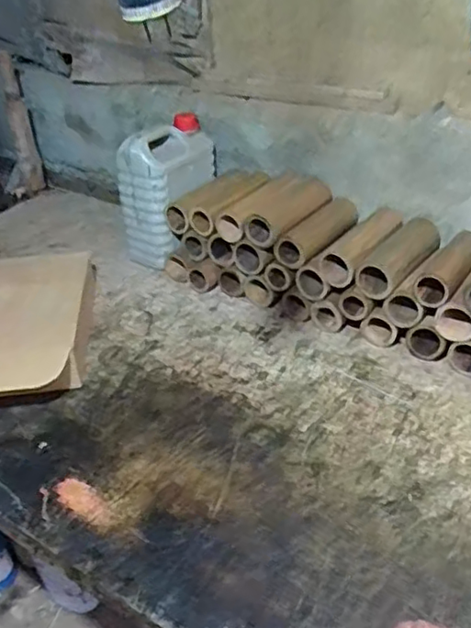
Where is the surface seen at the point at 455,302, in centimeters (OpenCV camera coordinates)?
(29.5, -1.6, 82.5)

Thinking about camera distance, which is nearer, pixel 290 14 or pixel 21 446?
pixel 21 446

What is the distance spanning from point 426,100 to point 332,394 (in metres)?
0.490

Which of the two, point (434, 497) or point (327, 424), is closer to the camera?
point (434, 497)

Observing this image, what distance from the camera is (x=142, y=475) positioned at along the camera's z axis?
2.424 feet

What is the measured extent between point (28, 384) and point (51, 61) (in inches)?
33.29

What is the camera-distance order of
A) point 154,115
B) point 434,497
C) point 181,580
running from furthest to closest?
point 154,115 > point 434,497 > point 181,580

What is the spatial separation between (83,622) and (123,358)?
557mm

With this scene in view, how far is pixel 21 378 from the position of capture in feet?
2.679

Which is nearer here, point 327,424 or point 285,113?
point 327,424

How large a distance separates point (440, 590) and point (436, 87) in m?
0.712

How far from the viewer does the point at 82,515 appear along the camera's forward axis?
695 mm

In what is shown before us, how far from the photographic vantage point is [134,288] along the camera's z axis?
1082 millimetres

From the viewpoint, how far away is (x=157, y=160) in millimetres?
1030

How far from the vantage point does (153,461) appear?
29.70 inches

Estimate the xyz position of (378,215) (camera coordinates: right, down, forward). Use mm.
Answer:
(233, -159, 1006)

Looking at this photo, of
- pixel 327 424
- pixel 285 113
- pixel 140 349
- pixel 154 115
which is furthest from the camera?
pixel 154 115

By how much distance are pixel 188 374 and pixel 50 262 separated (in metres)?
0.317

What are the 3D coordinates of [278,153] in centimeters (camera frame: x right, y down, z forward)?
(7.6, -28.1, 108.6)

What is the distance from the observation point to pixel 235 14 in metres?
1.070

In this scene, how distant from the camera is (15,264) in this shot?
1021 millimetres

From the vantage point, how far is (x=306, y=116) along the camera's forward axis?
1036mm

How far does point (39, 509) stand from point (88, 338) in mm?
321
